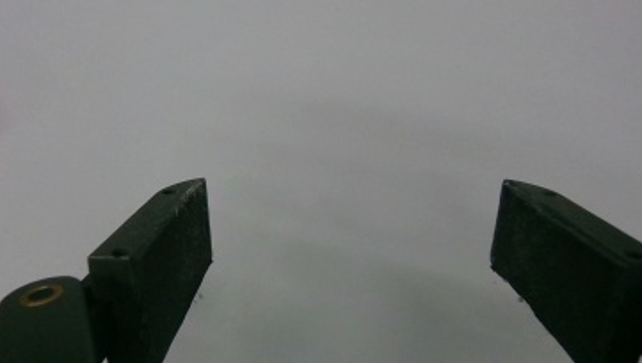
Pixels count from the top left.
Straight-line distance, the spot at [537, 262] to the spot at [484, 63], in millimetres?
132 millimeters
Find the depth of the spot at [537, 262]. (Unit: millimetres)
80 millimeters
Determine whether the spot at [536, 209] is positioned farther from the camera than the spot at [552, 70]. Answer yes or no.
no
